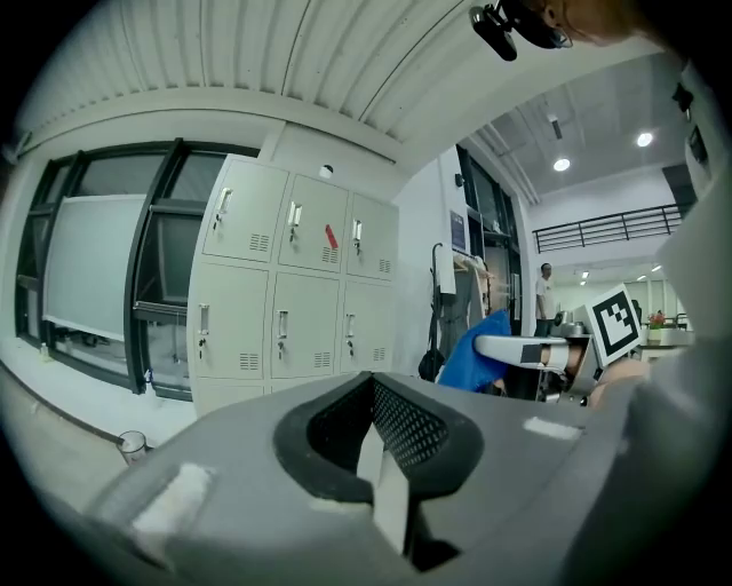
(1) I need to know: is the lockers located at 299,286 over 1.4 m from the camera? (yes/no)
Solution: No.
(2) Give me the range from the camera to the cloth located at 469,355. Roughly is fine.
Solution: 0.2 m, roughly.
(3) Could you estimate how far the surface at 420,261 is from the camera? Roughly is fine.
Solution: About 1.6 m.
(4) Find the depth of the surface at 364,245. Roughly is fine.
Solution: Approximately 0.8 m.
